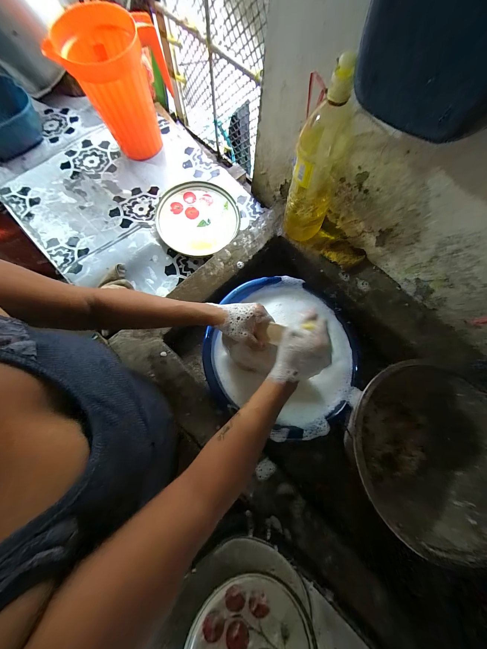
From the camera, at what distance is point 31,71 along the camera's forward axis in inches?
25.64

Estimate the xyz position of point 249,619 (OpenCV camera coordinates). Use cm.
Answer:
(1.0, 49.8, 37.0)

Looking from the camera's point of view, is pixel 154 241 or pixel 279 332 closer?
pixel 279 332

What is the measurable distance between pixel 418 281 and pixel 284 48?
503mm

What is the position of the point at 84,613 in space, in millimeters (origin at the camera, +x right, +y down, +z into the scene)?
(-102, 185, 140)

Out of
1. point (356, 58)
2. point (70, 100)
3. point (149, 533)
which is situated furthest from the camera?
point (70, 100)

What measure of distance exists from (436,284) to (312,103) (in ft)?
1.360

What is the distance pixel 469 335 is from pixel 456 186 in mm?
322

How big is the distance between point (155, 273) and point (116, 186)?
11.75 inches

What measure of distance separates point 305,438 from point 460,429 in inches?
13.69

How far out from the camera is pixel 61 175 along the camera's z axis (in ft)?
2.041

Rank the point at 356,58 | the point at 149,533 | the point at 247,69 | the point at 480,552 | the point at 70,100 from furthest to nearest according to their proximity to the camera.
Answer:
1. the point at 70,100
2. the point at 247,69
3. the point at 480,552
4. the point at 356,58
5. the point at 149,533

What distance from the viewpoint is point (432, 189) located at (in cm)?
35.5

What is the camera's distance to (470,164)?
31.1 cm

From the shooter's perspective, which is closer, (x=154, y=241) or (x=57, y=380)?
(x=57, y=380)

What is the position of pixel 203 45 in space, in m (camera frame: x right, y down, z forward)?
(-0.093, -0.656, 0.516)

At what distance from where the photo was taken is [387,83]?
24.9 centimetres

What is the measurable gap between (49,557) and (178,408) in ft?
0.996

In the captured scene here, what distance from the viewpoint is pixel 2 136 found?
64.9 cm

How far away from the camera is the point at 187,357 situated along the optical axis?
54.9cm

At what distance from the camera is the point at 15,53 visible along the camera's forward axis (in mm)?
626

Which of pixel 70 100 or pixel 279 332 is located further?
pixel 70 100

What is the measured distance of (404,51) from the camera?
228 mm
